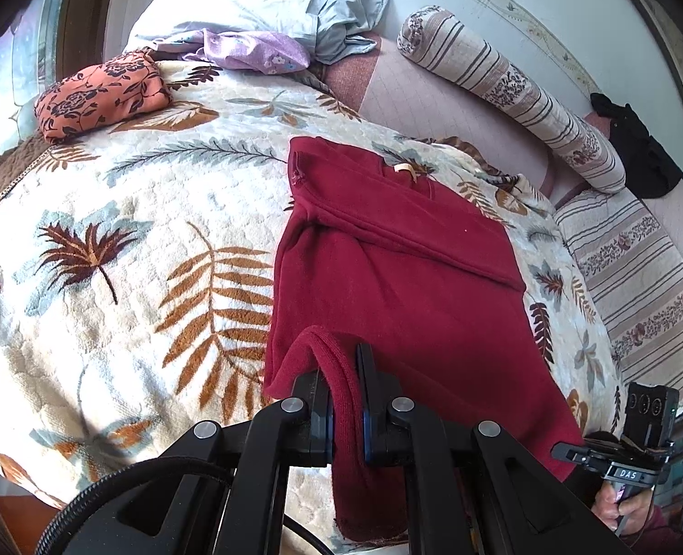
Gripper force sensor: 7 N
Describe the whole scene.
A dark red piece of clothing lies partly folded on a soft, patterned cover, with cushions and other fabrics around it. Black gripper jaws reach in from the bottom of the view, and a hand holds another black device at the lower right.
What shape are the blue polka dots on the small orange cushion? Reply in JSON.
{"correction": "The small orange cushion has no blue polka dots; it has a dark floral pattern."}
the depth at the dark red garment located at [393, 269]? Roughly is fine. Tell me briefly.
It's roughly 0.29 m from the lens.
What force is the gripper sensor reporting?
The gripper force sensor reports 7 N.
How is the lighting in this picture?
Bright enough to see clearly
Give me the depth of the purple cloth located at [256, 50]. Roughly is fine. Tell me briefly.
Roughly 0.39 m from the viewpoint.
